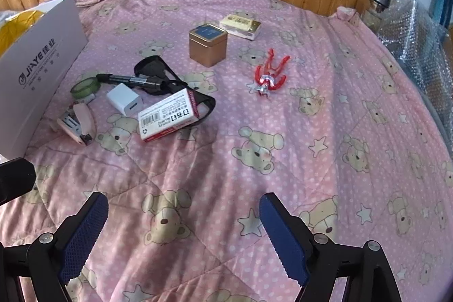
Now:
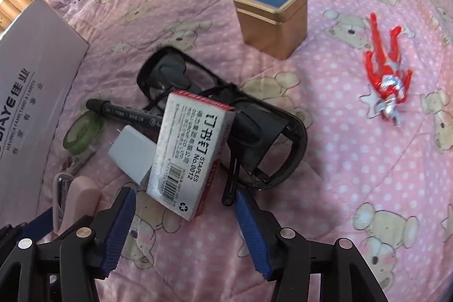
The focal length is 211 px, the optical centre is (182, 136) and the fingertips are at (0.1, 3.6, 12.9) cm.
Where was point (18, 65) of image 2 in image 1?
[50, 36]
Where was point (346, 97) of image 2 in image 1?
[238, 84]
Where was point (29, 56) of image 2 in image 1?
[58, 33]
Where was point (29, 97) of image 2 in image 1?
[50, 59]
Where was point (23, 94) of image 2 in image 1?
[48, 55]
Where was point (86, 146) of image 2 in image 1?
[89, 94]
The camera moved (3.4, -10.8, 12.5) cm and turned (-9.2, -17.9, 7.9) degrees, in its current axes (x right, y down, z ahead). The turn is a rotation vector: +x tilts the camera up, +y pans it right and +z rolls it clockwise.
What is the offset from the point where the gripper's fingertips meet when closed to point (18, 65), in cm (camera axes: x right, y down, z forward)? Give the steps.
Match in image 1: (50, 36)
Lens distortion: large, but it mostly cancels out here
Corrected for the turn = (50, 36) rotated by (9.2, 17.9, -7.9) degrees = (109, 23)
Shift in x = 109 - 18 = 91 px
Pixels from centre = 109 - 182 = -73 px
Depth = (focal length * move right - pixels from centre * move ahead) / shift = (211 * 3.4 - (-73) * 12.5) / 91 = (717.4 - (-912.5)) / 91 = 1629.9 / 91 = 17.9 cm
Right of the camera ~ -19.0 cm
Down from the camera ~ -8.2 cm
Offset = (right, down, depth) - fingertips = (-19.0, -8.2, 17.9) - (0.1, 3.6, 12.9) = (-19.1, -11.8, 5.0) cm
Is that point where the fingertips would close? no
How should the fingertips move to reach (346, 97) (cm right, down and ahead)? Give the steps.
Match in image 1: (238, 84)
Lens distortion: large, but it mostly cancels out here
Corrected for the turn = (238, 84) rotated by (9.2, 17.9, -7.9) degrees = (312, 21)
Shift in y = 21 - 97 = -76 px
Pixels from centre = 21 - 136 = -115 px
Depth = (focal length * move down - pixels from centre * move ahead) / shift = (211 * (-10.8) - (-115) * 12.5) / (-76) = (-2278.8 - (-1437.5)) / (-76) = -841.3 / (-76) = 11.1 cm
Right of the camera ~ 11.3 cm
Down from the camera ~ -2.7 cm
Offset = (right, down, depth) - fingertips = (11.3, -2.7, 11.1) - (0.1, 3.6, 12.9) = (11.2, -6.3, -1.8) cm
Is that point where the fingertips would close? no
